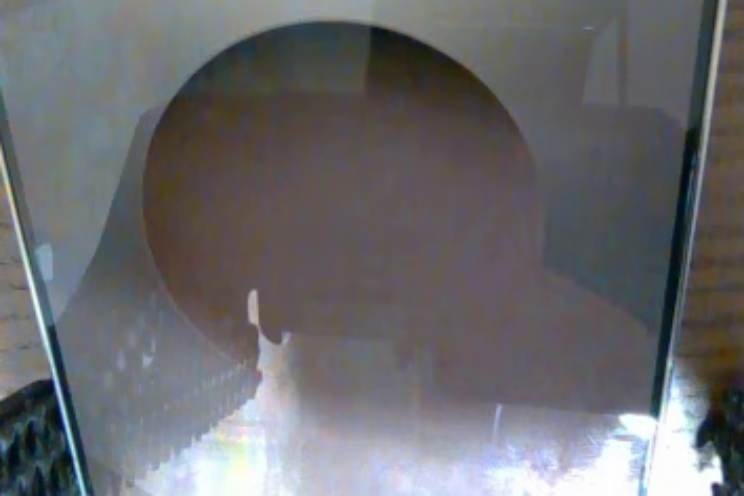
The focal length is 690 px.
(1) How far are the gripper fingertips from the phone seen at x=349, y=120? I need it in cm.
Solution: 4.4 centimeters
